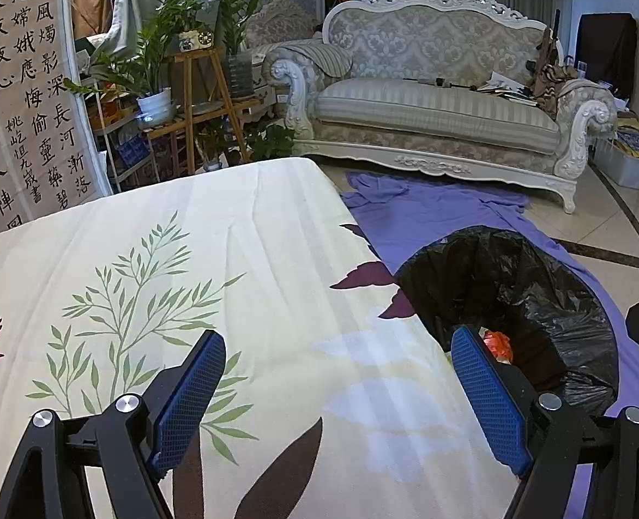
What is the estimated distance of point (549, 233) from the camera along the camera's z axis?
4.225 feet

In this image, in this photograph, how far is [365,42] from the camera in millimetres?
1852

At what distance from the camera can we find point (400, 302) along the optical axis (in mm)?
233

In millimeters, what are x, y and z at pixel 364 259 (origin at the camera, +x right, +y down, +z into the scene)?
(37, 0, 271)

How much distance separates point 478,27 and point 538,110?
812mm

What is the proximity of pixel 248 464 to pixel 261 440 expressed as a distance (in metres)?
0.016

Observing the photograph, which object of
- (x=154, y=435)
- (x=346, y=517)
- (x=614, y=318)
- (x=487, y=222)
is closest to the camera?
(x=154, y=435)

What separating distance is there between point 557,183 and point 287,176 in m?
1.620

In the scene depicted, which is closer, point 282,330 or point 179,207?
point 282,330

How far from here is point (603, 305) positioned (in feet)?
3.043

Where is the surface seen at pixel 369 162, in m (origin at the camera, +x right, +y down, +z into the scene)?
(0.284, -0.556, 1.855)

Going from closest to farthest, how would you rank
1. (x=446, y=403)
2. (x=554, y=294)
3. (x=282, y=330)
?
1. (x=446, y=403)
2. (x=282, y=330)
3. (x=554, y=294)

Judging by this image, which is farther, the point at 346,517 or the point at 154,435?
the point at 346,517

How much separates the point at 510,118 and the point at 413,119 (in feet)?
1.584

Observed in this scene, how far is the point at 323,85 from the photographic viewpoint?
1.618 m

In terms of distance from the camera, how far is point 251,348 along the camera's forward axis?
21.1cm

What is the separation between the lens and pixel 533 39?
1455mm

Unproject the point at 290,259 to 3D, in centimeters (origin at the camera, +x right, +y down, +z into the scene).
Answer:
(-2.4, 0.0, 27.6)

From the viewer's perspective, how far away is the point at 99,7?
158.7 cm

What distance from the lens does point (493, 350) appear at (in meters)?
0.353

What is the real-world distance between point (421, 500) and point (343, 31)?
7.937ft

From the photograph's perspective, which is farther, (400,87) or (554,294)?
(400,87)

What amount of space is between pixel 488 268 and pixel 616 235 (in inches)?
63.76
